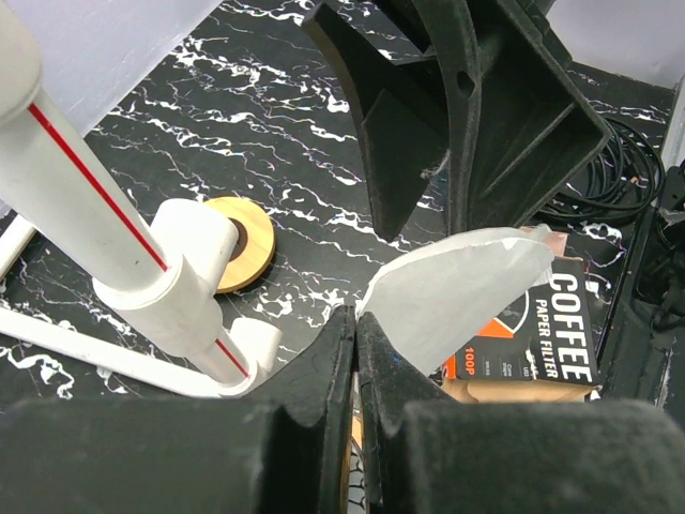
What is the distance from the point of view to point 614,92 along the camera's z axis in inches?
25.18

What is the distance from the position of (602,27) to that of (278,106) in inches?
18.87

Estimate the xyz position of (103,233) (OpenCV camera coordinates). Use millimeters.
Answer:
(-70, -7, 138)

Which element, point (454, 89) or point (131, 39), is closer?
point (454, 89)

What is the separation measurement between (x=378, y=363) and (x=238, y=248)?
0.457 metres

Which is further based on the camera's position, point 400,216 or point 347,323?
point 400,216

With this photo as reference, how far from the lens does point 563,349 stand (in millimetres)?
422

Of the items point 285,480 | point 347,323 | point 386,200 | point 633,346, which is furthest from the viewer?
point 633,346

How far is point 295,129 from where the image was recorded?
63.8cm

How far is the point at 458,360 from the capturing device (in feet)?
1.385

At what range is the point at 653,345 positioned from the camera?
473 mm

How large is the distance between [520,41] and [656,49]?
666mm

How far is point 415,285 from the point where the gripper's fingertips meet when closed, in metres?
0.023

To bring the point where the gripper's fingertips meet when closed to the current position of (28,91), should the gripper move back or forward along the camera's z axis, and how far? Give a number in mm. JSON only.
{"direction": "back", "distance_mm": 52}

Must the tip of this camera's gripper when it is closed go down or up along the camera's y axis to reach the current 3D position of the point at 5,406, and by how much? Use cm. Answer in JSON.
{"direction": "down", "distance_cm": 13.5}

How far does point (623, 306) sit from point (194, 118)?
0.597 m

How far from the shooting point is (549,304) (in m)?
0.444

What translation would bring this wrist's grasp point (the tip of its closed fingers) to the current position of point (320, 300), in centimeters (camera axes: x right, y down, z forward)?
(-2.8, 2.9, 36.8)

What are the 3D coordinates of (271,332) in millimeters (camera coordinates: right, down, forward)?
(-51, 55, 337)

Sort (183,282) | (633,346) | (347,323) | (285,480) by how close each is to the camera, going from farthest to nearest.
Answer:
1. (633,346)
2. (183,282)
3. (347,323)
4. (285,480)

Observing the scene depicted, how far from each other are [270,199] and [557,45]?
0.436 metres

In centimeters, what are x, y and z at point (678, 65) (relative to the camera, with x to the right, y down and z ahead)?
(48.8, -27.8, 64.7)

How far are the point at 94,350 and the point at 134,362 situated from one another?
0.048 meters

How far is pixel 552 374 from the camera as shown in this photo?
0.407 meters

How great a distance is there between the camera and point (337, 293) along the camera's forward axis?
0.520 meters

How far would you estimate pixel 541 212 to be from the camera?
0.536 metres

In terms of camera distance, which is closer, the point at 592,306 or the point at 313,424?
the point at 313,424
